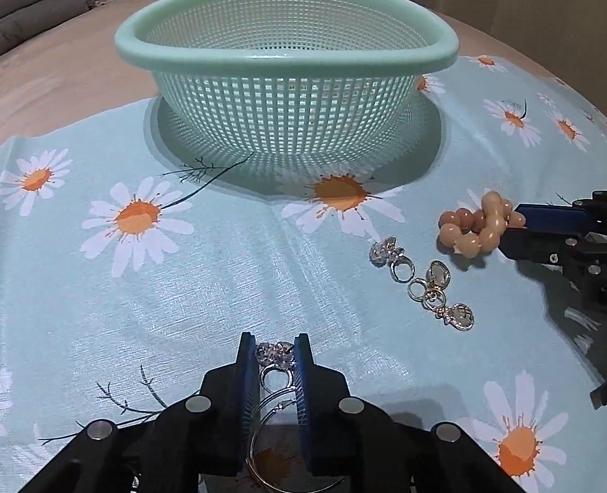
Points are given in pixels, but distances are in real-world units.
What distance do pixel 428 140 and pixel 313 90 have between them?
11.4cm

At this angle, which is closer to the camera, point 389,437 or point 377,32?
point 389,437

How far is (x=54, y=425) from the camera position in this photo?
0.08 m

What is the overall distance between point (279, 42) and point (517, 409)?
1.038 ft

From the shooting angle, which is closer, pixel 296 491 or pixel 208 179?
pixel 296 491

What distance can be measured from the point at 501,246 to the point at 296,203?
0.11 m

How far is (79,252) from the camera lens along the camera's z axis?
13.0 cm

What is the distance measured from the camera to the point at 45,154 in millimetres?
168

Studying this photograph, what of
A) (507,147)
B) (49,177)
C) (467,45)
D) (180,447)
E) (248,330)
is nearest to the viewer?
(180,447)

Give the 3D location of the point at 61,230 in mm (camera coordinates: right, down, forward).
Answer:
(-128, -10, 135)

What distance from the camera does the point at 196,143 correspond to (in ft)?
0.59

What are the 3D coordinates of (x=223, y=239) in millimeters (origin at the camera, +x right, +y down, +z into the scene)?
(-36, -3, 142)

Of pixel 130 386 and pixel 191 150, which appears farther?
pixel 191 150

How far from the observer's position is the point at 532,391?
10.7 cm

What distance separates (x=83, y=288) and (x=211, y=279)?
0.06 m

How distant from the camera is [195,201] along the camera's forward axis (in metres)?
0.15

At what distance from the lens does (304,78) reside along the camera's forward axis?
10.7 centimetres

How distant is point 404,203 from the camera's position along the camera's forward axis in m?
0.17

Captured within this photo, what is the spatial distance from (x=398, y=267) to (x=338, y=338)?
0.04 metres

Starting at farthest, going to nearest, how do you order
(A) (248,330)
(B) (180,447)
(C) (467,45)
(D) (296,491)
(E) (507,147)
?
(C) (467,45) → (E) (507,147) → (A) (248,330) → (D) (296,491) → (B) (180,447)

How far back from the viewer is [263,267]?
0.446 feet

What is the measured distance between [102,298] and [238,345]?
0.07 m

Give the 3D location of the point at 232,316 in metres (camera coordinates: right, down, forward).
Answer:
(-0.028, 0.027, 0.122)
